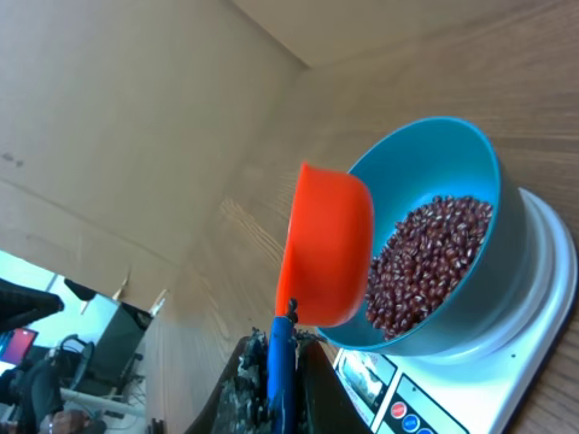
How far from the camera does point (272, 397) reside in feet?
0.239

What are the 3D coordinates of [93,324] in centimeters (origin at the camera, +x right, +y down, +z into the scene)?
(-166.0, 91.4, 331.8)

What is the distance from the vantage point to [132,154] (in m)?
0.946

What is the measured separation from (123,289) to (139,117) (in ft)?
1.482

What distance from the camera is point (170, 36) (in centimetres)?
88.7

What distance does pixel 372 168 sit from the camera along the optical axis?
1.069 feet

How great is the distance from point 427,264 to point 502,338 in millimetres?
65

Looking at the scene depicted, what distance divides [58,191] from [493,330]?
0.961m

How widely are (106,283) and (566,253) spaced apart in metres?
1.028

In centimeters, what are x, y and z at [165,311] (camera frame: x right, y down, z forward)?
(-30.6, 23.4, 97.2)

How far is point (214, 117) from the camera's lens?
38.72 inches

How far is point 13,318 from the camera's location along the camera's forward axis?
1.025 ft

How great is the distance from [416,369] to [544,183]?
17.2cm

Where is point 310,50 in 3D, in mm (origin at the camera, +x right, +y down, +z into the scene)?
(47, -369, 861)

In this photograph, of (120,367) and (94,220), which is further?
(120,367)

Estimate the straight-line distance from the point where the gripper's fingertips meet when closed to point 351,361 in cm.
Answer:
27.4

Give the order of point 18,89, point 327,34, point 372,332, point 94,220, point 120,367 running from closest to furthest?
point 372,332, point 327,34, point 18,89, point 94,220, point 120,367

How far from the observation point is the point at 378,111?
574 mm

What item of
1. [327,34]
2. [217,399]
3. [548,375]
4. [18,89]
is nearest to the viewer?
[217,399]

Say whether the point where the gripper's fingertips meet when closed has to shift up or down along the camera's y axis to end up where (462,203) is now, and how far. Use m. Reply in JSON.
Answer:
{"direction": "up", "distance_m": 0.045}

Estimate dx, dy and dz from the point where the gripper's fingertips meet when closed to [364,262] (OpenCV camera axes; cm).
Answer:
(2.7, -1.8, 4.9)

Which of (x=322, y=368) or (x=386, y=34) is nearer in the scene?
(x=322, y=368)

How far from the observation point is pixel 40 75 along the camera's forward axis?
83.2 centimetres

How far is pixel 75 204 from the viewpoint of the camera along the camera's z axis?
93.8 cm

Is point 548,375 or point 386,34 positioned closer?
point 548,375

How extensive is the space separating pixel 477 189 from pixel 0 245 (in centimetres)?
102.5

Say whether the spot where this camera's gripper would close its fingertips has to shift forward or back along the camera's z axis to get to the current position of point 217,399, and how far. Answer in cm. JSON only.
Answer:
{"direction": "back", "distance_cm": 3.1}
